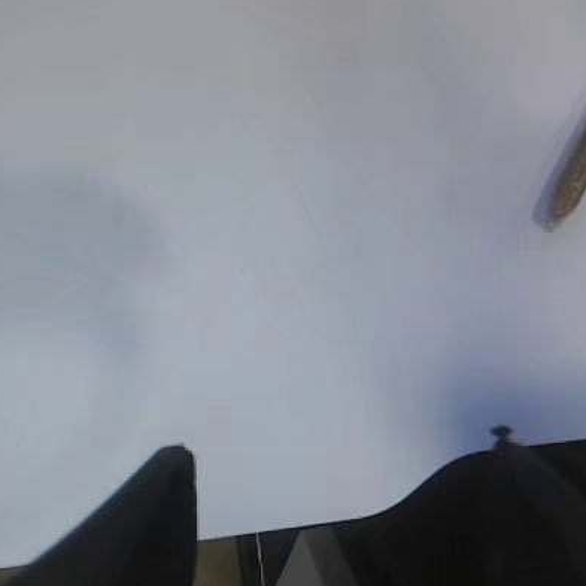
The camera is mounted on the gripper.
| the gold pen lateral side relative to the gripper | Right |
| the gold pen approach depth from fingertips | 26.7 cm |
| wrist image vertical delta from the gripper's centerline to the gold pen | Up by 0.6 cm |
